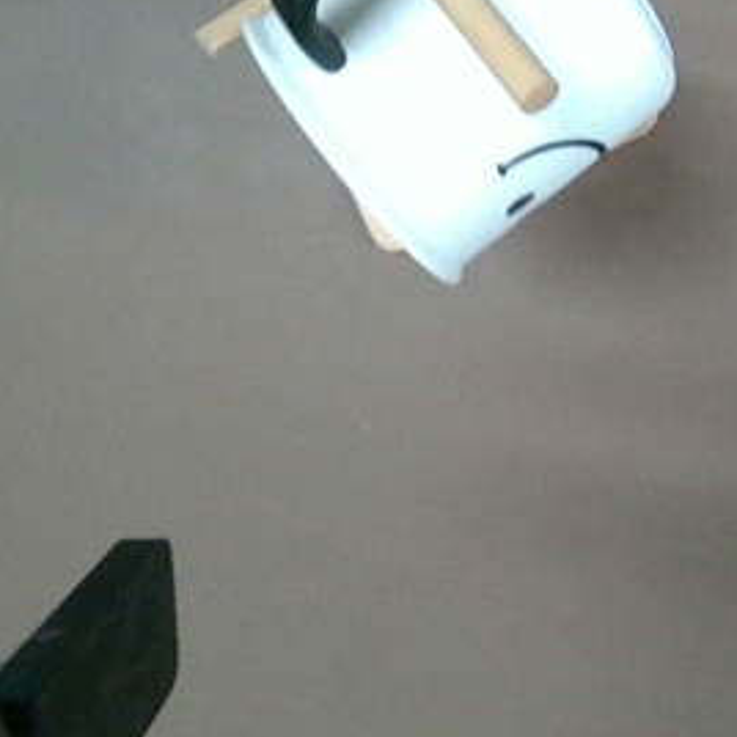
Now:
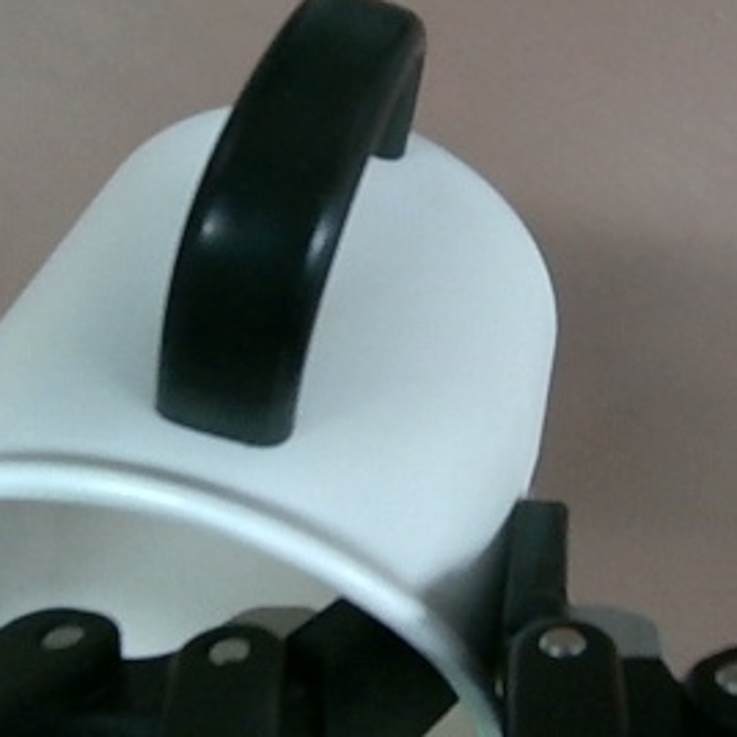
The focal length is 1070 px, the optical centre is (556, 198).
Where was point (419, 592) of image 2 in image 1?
moved
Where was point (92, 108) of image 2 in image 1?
out of view
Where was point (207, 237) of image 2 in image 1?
moved
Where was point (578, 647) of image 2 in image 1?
on the gripper
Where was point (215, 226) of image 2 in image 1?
moved
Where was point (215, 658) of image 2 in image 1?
on the gripper
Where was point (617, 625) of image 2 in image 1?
on the gripper
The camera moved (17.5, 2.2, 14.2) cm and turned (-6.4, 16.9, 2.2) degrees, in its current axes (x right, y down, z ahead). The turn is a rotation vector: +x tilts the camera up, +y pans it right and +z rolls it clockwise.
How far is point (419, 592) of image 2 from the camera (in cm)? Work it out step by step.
In image 1: it moved, so can't triangulate
Depth: about 12.1 cm
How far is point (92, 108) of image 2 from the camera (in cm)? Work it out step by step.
In image 1: out of view, so can't triangulate
Depth: about 43.0 cm
